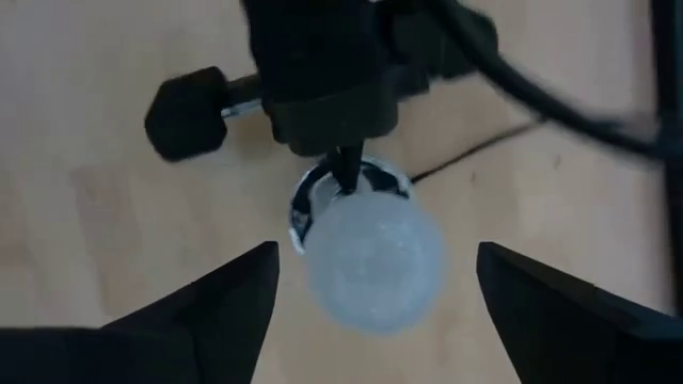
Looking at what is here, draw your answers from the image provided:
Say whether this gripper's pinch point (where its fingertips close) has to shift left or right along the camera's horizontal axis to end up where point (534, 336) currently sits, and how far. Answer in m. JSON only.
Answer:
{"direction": "right", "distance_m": 0.033}

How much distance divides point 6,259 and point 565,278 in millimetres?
360

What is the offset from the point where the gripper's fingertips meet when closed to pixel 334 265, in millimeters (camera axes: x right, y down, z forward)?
(-14, 9, 24)

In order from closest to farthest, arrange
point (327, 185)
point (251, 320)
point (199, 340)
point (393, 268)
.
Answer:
point (199, 340), point (251, 320), point (393, 268), point (327, 185)

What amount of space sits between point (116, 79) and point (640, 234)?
1.450ft

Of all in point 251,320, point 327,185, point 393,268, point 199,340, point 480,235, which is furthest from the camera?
point 480,235

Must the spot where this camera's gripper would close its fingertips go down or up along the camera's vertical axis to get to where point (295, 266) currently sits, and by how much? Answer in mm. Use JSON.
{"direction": "down", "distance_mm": 39}

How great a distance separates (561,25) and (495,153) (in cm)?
11.3

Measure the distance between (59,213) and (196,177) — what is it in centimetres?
10.8

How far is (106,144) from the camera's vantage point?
0.259 m

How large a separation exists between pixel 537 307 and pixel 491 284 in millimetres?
20

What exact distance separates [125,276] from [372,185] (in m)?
0.206

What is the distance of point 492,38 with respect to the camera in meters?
0.174

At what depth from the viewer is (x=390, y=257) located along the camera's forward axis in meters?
0.132

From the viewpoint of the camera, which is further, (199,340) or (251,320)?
(251,320)

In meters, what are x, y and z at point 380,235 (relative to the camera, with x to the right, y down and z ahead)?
(0.014, 0.016, 0.133)

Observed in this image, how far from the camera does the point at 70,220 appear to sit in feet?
0.862

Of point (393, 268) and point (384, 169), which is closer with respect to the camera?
point (393, 268)

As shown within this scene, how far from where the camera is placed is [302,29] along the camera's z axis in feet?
0.400

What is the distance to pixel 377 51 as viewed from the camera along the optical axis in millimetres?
120

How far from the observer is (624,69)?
0.911 ft

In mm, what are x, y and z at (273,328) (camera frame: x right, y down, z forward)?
(-57, 109, 281)

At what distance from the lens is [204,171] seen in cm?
26.5

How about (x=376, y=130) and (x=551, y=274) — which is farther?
(x=376, y=130)

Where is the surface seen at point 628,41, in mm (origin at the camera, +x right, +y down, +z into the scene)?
(229, -123, 276)

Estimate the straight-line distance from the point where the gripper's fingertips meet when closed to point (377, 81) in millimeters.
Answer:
59

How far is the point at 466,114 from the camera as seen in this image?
0.274m
